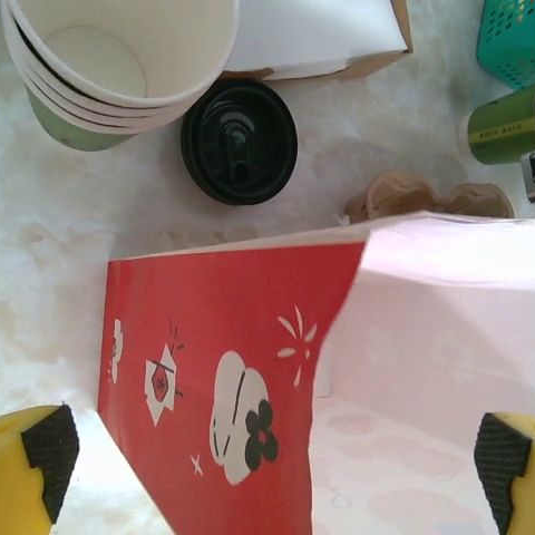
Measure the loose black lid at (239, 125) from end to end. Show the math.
True size ≈ 8.9 cm
Edge pixels: (239, 79), (239, 205)
Apparent size = 205 - 79 = 126 px
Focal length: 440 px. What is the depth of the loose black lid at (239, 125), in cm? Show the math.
Depth = focal length · true size / apparent size = 440 · 8.9 / 126 = 31.1 cm
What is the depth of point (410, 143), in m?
0.456
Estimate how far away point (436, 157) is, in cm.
47.7
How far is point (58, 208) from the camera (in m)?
0.293
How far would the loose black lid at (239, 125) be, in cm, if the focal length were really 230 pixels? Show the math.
Depth = focal length · true size / apparent size = 230 · 8.9 / 126 = 16.2 cm
